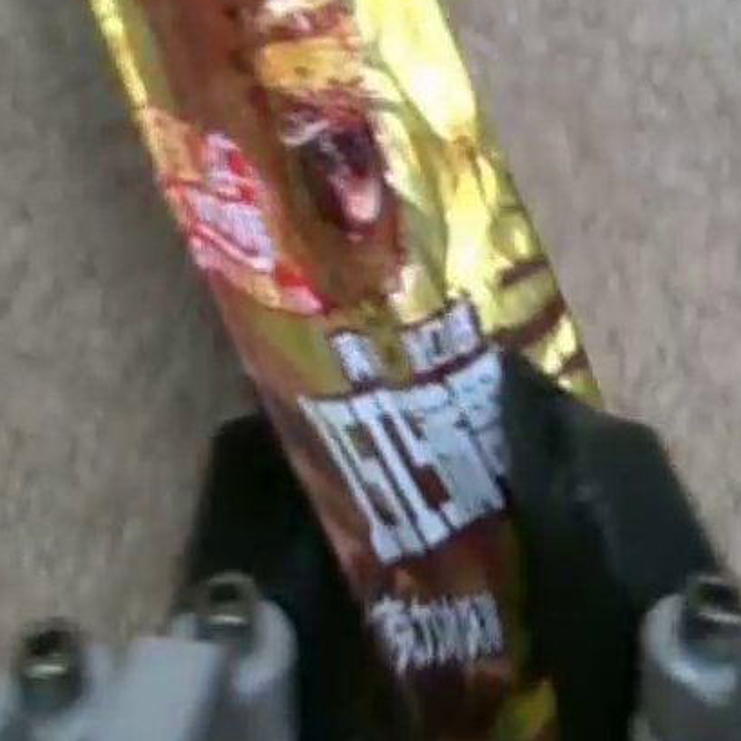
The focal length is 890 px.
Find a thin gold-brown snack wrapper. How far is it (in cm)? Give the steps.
Pixel: (350, 212)
Opposite edges: (237, 347), (538, 241)
Span in the image = sqrt((538 - 237)^2 + (347 - 241)^2) = 319 px
True span ≈ 4.1 cm
Depth = focal length * true span / span in the image = 890 * 4.1 / 319 = 11.4 cm
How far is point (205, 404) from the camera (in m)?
0.13
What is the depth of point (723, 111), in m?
0.17
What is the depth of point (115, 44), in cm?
10.9
